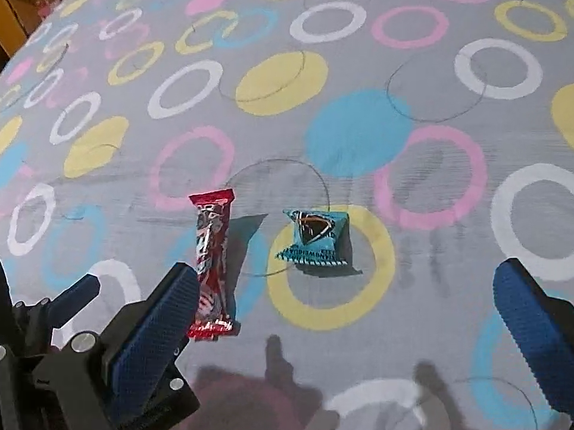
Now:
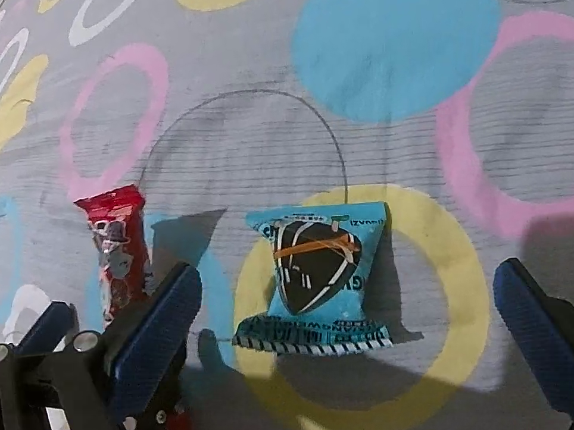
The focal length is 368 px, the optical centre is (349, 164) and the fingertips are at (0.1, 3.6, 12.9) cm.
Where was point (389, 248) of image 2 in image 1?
[348, 231]
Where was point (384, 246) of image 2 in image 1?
[345, 229]
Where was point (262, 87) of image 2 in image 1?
[290, 159]
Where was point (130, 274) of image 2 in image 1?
[219, 232]
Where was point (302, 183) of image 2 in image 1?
[308, 203]
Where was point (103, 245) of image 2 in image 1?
[208, 216]
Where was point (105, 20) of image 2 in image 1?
[180, 106]
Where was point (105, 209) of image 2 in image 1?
[209, 200]
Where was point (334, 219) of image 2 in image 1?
[323, 215]
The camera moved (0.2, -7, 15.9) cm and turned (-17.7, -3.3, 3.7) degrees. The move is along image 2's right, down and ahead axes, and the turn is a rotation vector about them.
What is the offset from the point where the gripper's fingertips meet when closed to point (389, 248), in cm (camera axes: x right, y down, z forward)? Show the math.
Match in image 1: (348, 231)
Lens distortion: small
Without the rotation = (348, 231) rotated by (17.7, 3.3, -3.7) degrees = (370, 116)
Disparity in y = 116 - 248 = -132 px
Pixels from centre = 116 - 164 = -48 px
Depth = (focal length * move down - pixels from centre * move ahead) / disparity = (368 * (-7) - (-48) * 15.9) / (-132) = (-2576 - (-763.2)) / (-132) = -1812.8 / (-132) = 13.7 cm
Right of the camera = (x - centre x) * depth / focal length = (389 - 349) * 13.7 / 368 = 1.5 cm
Down from the camera = (y - centre y) * depth / focal length = (248 - 164) * 13.7 / 368 = 3.1 cm
Offset = (right, down, depth) - fingertips = (1.5, 3.1, 13.7) - (0.1, 3.6, 12.9) = (1.4, -0.5, 0.8) cm
Would closing now pinch that exact spot? maybe
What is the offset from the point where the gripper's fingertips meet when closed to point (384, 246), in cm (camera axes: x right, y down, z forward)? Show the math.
Match in image 1: (345, 229)
Lens distortion: small
Without the rotation = (345, 229) rotated by (17.7, 3.3, -3.7) degrees = (367, 114)
Disparity in y = 114 - 246 = -132 px
Pixels from centre = 114 - 164 = -50 px
Depth = (focal length * move down - pixels from centre * move ahead) / disparity = (368 * (-7) - (-50) * 15.9) / (-132) = (-2576 - (-795)) / (-132) = -1781 / (-132) = 13.5 cm
Right of the camera = (x - centre x) * depth / focal length = (384 - 349) * 13.5 / 368 = 1.3 cm
Down from the camera = (y - centre y) * depth / focal length = (246 - 164) * 13.5 / 368 = 3.0 cm
Offset = (right, down, depth) - fingertips = (1.3, 3.0, 13.5) - (0.1, 3.6, 12.9) = (1.2, -0.6, 0.6) cm
Would closing now pinch that exact spot? maybe
